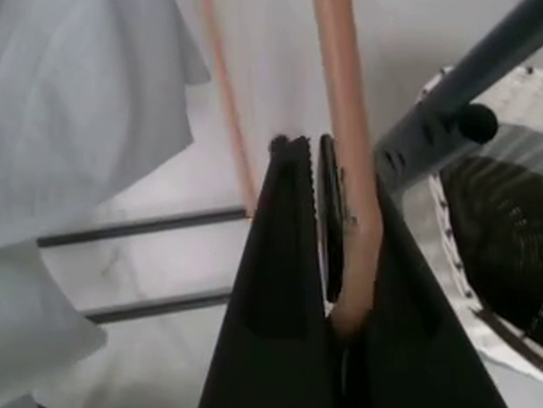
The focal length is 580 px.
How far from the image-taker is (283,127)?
1.094m

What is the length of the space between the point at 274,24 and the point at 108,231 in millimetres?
514

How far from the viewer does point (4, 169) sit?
363 mm

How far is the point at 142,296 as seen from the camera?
1033 millimetres

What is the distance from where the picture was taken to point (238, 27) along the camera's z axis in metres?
1.134

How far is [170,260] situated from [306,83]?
42.2cm

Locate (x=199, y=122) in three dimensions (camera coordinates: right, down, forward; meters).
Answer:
(-0.136, -0.155, 1.085)

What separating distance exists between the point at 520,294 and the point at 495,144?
0.326 metres

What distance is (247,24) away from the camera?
1136 mm

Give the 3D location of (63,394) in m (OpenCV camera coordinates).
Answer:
(-0.352, 0.320, 0.993)

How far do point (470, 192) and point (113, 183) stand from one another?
73.6 centimetres

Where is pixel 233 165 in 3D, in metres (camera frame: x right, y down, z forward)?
(-0.072, -0.074, 1.080)

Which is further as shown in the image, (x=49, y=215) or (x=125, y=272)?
(x=125, y=272)

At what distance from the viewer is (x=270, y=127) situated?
1094 millimetres

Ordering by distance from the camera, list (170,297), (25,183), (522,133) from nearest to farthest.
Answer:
(25,183) < (522,133) < (170,297)

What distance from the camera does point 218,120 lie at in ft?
3.587

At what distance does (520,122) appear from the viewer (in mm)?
791

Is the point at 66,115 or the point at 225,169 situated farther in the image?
the point at 225,169

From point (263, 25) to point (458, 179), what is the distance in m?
0.478

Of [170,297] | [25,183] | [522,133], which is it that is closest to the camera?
[25,183]

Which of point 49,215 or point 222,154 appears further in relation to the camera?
point 222,154

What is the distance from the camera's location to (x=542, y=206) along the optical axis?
98.4 centimetres

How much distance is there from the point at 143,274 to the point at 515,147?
651mm
